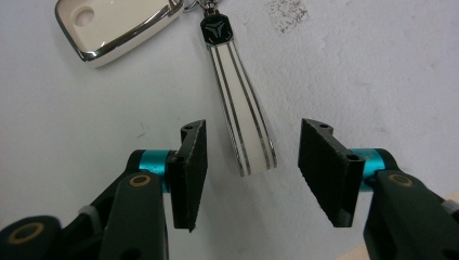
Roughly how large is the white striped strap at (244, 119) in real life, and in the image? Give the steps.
Real size ≈ 7.1 cm
Edges: (222, 45), (260, 172)
Apparent size = √((260 - 222)² + (172 - 45)²) = 133 px
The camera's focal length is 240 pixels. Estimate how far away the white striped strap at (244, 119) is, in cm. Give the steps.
Depth = focal length · real size / apparent size = 240 · 7.1 / 133 = 12.8 cm
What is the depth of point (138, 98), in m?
0.133
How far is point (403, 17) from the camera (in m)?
0.140
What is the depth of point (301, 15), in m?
0.140
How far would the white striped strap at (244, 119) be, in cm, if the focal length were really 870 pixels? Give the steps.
Depth = focal length · real size / apparent size = 870 · 7.1 / 133 = 46.4 cm
